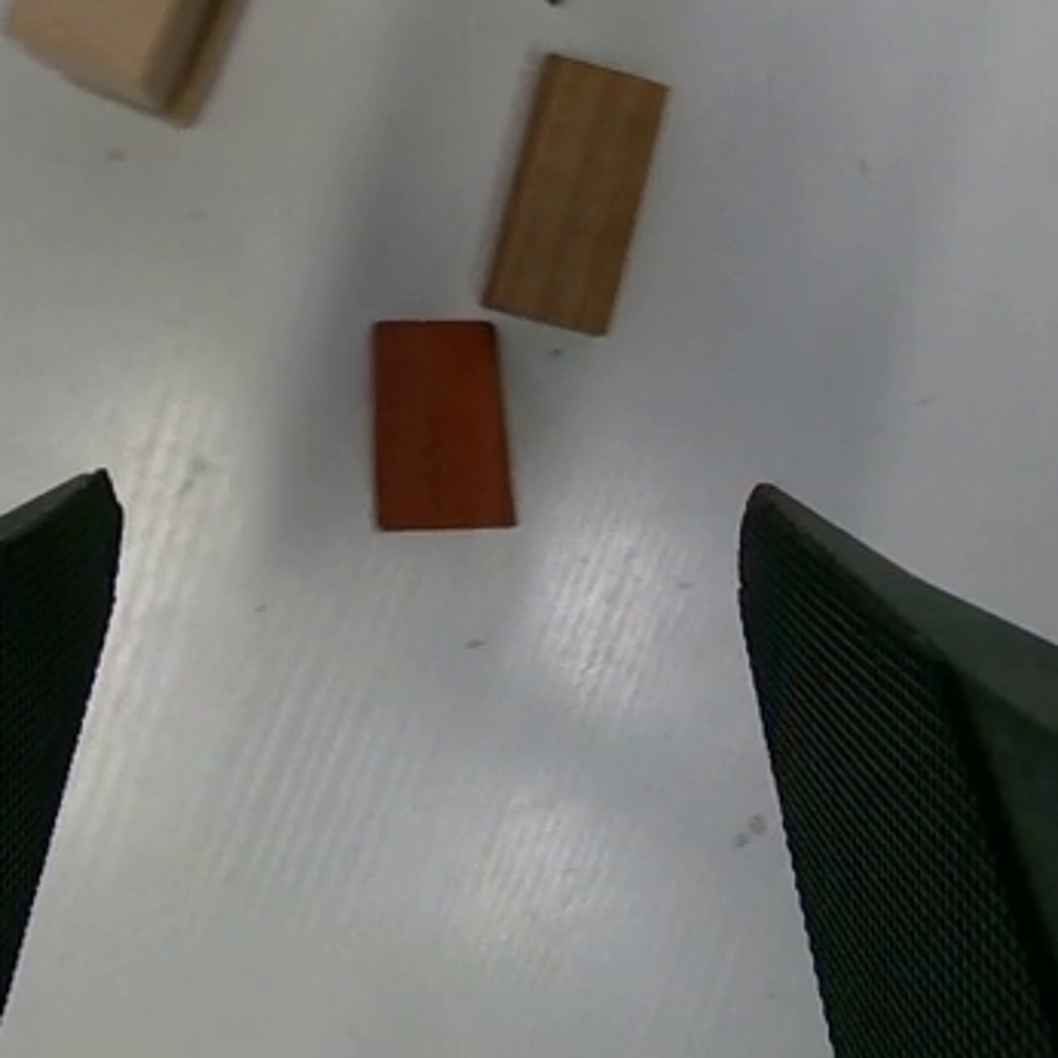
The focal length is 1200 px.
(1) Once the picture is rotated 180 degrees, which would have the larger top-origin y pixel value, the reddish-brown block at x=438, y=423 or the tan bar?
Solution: the tan bar
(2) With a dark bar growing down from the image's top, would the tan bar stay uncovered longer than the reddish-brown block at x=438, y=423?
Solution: no
